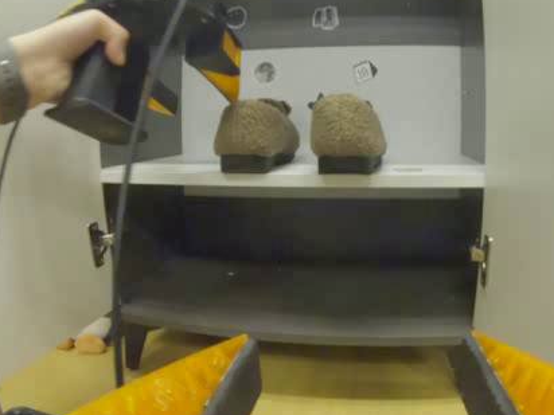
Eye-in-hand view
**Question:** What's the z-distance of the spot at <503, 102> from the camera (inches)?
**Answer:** 12.9 in.

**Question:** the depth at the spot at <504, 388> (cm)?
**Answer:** 10.3 cm.

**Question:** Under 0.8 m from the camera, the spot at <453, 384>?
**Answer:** Yes.

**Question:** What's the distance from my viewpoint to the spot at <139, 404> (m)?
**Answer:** 0.106 m.

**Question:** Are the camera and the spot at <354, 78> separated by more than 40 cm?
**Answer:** Yes.

